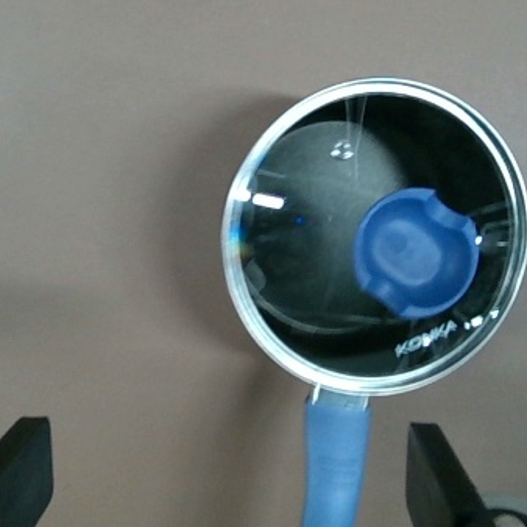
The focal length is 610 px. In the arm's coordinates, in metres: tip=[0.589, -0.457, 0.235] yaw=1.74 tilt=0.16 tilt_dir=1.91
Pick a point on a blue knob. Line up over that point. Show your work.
Blue knob: at (417, 250)
Going straight down, the gripper lands at: (196, 302)
Gap right in the image ~ 0.100 m
Gap up in the image ~ 0.043 m
Image right, in the arm's axes = (cos(yaw), sin(yaw)) = (cos(1.74), sin(1.74)) = (-0.168, 0.986)
Image up, in the arm's axes = (-sin(yaw), cos(yaw)) = (-0.986, -0.168)
Move = gap right * image right + gap up * image up = 0.100 * (-0.168, 0.986) + 0.043 * (-0.986, -0.168) = (-0.059, 0.091) m
Goal = tip + move = (0.589, -0.457) + (-0.059, 0.091) = (0.530, -0.366) m
Distance to move = sqrt((-0.059)**2 + 0.091**2) = 0.108 m
Lined up before the move (within 0.02 m)? 0.108 >= 0.02, so no
